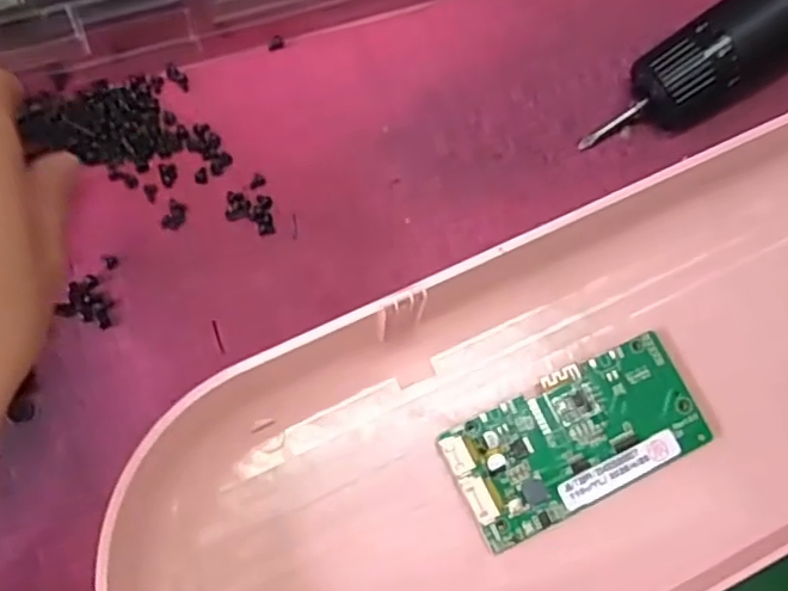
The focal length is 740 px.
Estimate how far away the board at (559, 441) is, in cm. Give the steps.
Edge pixels: (462, 497), (684, 380)
Physical size ≈ 9.2 cm
Size in the image = √((684 - 462)² + (497 - 380)²) = 251 px
Depth = focal length · physical size / size in the image = 740 · 9.2 / 251 = 27.1 cm
